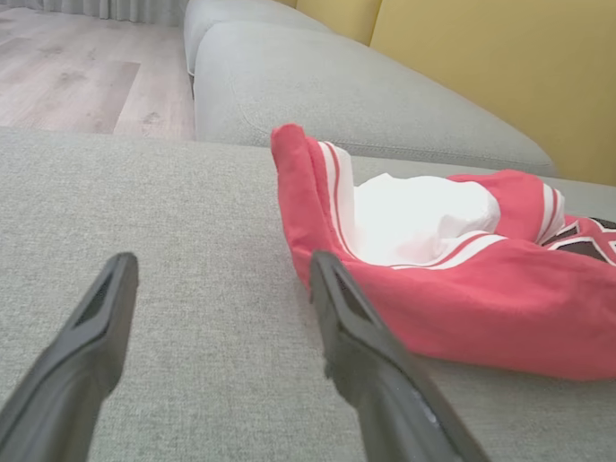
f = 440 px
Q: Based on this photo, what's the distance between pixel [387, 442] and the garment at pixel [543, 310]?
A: around 16.9 cm
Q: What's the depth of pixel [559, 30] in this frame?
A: around 88.5 cm
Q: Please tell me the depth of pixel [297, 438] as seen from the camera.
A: around 18.3 cm
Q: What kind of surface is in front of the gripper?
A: It is a flat, grey, fabric-covered surface that looks like part of a sofa.
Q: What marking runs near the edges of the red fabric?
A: There are white stripes with a thin red line running along them.
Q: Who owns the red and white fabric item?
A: Can't tell from the photo.
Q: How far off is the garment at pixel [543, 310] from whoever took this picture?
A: around 21.3 cm
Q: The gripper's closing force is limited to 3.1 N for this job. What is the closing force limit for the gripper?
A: The closing force limit is 3.1 N.
